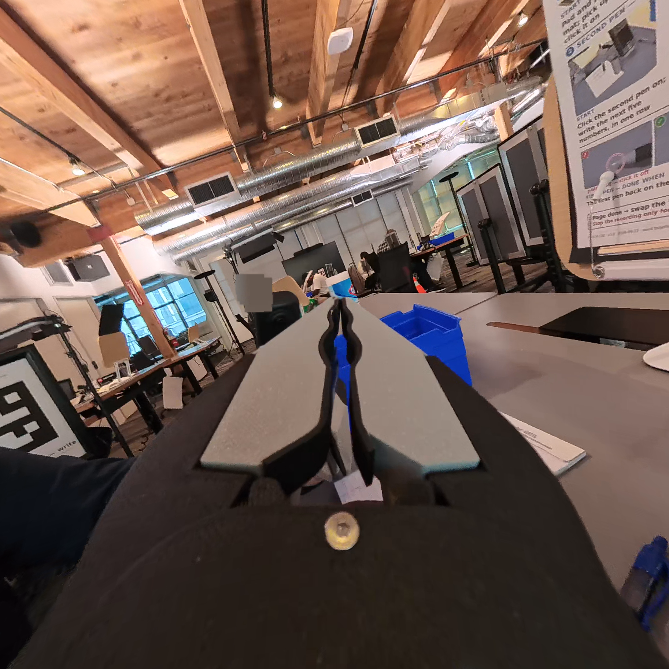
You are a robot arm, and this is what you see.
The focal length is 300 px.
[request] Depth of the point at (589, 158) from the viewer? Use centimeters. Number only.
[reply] 28.6
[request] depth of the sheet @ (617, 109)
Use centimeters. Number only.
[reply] 25.1
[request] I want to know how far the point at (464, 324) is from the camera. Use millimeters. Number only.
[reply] 674
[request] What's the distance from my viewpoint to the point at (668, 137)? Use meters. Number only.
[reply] 0.223
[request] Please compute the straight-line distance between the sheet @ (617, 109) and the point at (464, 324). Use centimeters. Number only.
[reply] 46.0
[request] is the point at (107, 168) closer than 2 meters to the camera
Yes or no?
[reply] no
